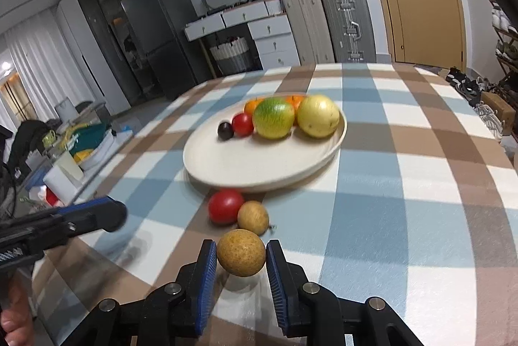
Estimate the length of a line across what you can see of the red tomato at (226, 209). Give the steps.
Physical span ~ 2.7 cm
Opposite edges: (226, 189), (226, 224)
Span in pixels = 224 - 189 = 35 px
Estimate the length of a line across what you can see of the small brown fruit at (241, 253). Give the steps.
Physical span ~ 2.5 cm
Opposite edges: (241, 229), (241, 276)
Span in pixels = 276 - 229 = 47 px
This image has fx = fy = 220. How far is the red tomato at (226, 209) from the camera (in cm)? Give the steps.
Distance = focal length * physical span / span in pixels = 220 * 2.7 / 35 = 17.0 cm
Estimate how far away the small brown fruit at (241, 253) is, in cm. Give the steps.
Distance = focal length * physical span / span in pixels = 220 * 2.5 / 47 = 11.7 cm
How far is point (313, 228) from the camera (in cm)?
15.1
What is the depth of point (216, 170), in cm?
23.7
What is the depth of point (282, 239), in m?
0.153
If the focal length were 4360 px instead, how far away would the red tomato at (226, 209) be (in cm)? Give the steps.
Distance = focal length * physical span / span in pixels = 4360 * 2.7 / 35 = 336.3 cm
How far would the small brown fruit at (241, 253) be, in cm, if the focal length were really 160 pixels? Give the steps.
Distance = focal length * physical span / span in pixels = 160 * 2.5 / 47 = 8.5 cm
